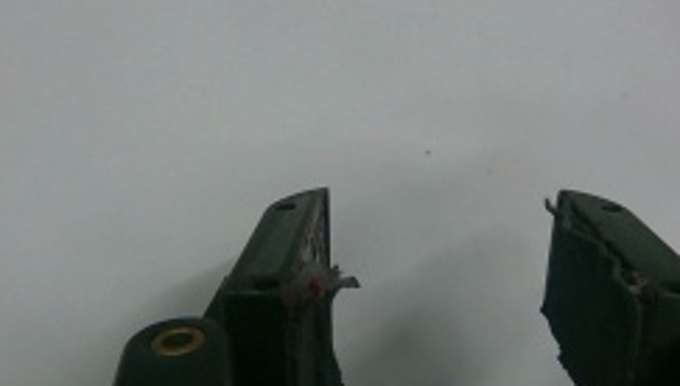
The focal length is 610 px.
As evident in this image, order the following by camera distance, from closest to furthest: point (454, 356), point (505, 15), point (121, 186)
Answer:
point (454, 356) → point (121, 186) → point (505, 15)

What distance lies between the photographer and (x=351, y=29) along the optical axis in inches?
6.97

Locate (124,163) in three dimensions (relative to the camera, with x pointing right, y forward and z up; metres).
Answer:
(-0.051, 0.150, 0.007)

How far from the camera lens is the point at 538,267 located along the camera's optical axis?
137 millimetres

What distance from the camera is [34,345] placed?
126mm

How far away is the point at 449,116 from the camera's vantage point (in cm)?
16.1

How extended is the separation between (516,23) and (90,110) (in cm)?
12.1

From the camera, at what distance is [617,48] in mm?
176

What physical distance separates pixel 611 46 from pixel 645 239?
0.12m

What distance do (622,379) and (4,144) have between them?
0.14 meters

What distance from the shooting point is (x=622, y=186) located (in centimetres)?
15.0

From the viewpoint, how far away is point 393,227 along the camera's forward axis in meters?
0.14

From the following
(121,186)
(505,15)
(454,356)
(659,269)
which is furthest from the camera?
(505,15)

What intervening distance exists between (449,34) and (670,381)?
12.7cm

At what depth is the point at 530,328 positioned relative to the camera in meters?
0.13

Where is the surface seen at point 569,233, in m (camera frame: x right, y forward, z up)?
(0.036, 0.091, -0.006)

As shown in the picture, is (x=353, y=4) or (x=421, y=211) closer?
(x=421, y=211)

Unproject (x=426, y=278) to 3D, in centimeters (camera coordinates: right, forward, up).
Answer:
(2.0, 13.5, -1.9)

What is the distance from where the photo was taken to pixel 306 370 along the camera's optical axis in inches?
3.15

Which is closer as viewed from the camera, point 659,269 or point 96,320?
point 659,269

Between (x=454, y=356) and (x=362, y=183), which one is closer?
(x=454, y=356)

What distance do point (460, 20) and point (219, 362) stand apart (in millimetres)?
142

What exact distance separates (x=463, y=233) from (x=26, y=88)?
117mm
